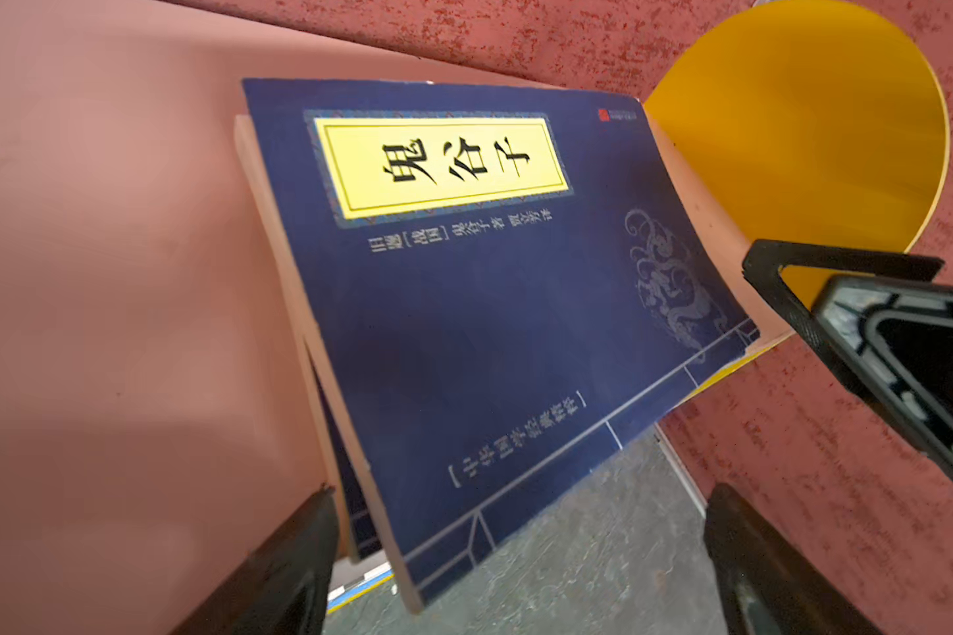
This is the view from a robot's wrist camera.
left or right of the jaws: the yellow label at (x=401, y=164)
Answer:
left
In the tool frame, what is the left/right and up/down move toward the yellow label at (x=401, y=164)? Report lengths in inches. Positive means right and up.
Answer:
(-1.5, 2.0)
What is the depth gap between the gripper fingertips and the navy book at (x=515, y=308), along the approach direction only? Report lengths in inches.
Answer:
2.2
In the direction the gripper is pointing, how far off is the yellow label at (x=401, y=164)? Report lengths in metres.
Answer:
0.076
